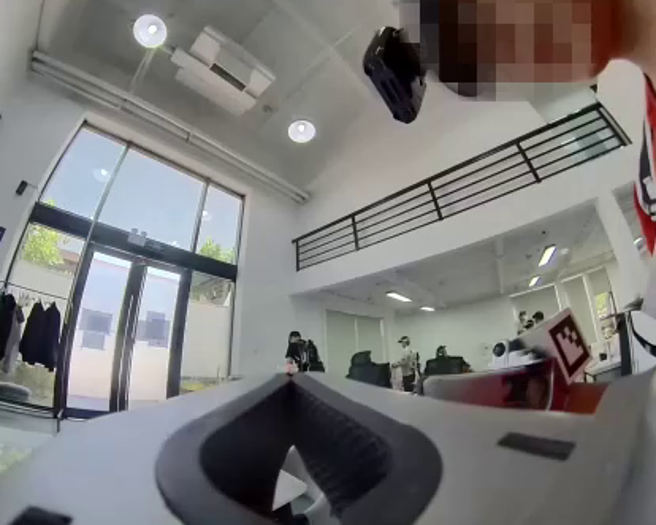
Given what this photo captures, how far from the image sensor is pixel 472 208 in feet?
10.456

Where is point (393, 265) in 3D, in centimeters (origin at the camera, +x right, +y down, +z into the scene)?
(100.2, 4.9, 371.8)

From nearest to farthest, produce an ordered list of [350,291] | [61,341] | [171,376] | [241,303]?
[61,341] < [171,376] < [241,303] < [350,291]

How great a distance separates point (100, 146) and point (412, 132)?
209.10 inches

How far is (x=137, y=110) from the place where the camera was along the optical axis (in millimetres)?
2595

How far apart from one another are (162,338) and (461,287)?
6.041m

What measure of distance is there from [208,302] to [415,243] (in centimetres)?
336.0

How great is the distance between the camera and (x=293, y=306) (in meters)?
4.721

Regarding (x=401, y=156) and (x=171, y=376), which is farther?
(x=401, y=156)

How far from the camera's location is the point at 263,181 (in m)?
4.639

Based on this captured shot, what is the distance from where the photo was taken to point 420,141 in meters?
3.890

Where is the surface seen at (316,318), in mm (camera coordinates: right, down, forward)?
(-235, 1203, 5172)

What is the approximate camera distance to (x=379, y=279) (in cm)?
437.7

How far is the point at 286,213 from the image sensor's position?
203.05 inches

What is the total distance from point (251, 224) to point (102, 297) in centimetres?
283.4

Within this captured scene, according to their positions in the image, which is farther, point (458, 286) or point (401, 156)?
point (458, 286)

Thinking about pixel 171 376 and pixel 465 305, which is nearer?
pixel 171 376

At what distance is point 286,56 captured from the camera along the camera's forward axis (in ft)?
10.182

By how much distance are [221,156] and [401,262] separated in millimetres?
3572

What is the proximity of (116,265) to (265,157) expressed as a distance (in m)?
3.592

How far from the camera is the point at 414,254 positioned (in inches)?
140.75

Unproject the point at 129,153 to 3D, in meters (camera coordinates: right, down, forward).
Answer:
(-3.204, -1.867, 2.878)

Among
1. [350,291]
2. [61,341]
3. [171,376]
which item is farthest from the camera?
[350,291]
